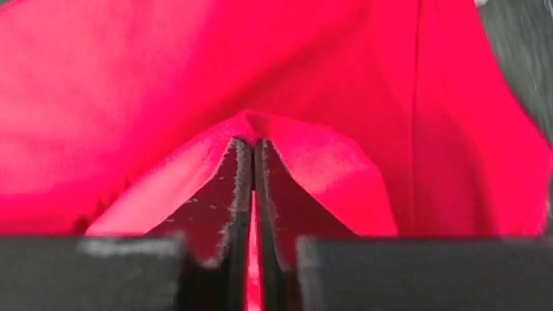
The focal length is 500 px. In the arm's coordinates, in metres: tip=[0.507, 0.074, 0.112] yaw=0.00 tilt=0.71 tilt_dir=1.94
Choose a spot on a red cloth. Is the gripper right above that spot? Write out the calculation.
Red cloth: at (292, 7)
Spot straight below the gripper: (315, 84)
Gap right in the image ~ -0.010 m
Gap up in the image ~ 0.037 m
Image right, in the arm's axes = (cos(yaw), sin(yaw)) = (cos(0.00), sin(0.00)) = (1.000, 0.000)
Image up, in the arm's axes = (-sin(yaw), cos(yaw)) = (0.000, 1.000)
Move = gap right * image right + gap up * image up = -0.010 * (1.000, 0.000) + 0.037 * (0.000, 1.000) = (-0.010, 0.037) m
Target = tip + move = (0.507, 0.074) + (-0.010, 0.037) = (0.497, 0.111) m
Distance to move = sqrt((-0.010)**2 + 0.037**2) = 0.038 m
Lined up (within 0.02 m)? 0.038 >= 0.02, so no
